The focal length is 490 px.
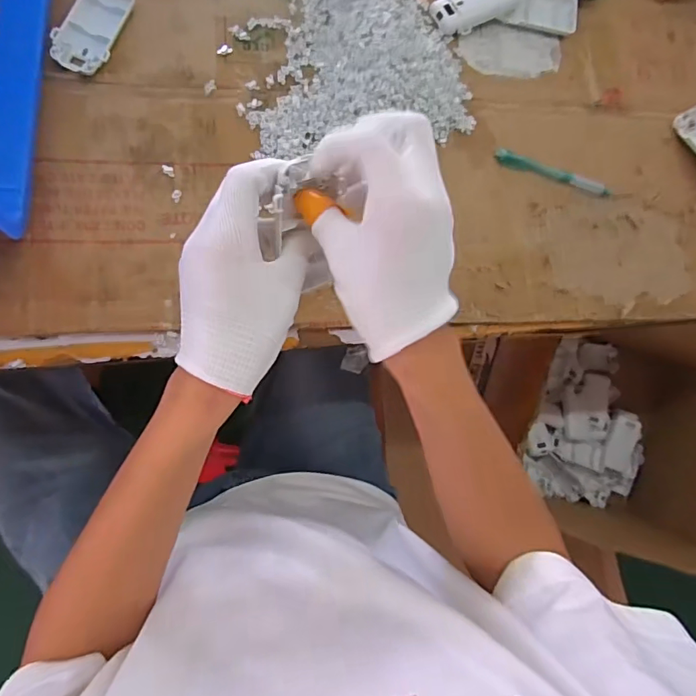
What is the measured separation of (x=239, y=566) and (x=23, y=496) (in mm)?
286

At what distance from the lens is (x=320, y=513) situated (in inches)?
20.72

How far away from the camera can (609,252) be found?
1.758 ft

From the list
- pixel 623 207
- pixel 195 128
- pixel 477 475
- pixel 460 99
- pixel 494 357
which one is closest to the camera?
pixel 477 475

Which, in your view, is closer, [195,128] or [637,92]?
[195,128]

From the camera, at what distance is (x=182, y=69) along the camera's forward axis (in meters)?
0.434

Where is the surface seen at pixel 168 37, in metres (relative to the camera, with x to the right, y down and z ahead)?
(-0.173, -0.300, 0.433)

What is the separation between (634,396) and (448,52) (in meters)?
0.694

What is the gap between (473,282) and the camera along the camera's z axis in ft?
1.619

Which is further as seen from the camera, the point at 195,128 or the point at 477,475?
the point at 195,128

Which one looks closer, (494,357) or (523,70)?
(523,70)

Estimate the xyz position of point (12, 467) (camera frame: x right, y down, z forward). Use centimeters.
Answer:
(-36.2, 12.7, 51.2)

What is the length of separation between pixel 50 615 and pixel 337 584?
0.626ft

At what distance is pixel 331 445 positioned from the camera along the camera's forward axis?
1.963 feet

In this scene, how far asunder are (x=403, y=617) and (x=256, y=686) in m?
0.097

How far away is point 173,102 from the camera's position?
43.2 centimetres

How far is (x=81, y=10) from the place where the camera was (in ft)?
1.320

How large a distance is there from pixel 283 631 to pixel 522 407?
462 millimetres

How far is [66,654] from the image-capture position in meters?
0.310

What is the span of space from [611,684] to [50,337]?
444 mm

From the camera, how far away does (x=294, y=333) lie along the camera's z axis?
0.461 metres

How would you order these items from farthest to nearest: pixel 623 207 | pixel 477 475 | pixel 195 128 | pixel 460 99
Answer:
pixel 623 207 > pixel 460 99 > pixel 195 128 > pixel 477 475

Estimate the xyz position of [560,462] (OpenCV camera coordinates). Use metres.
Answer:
(0.331, 0.174, 0.851)
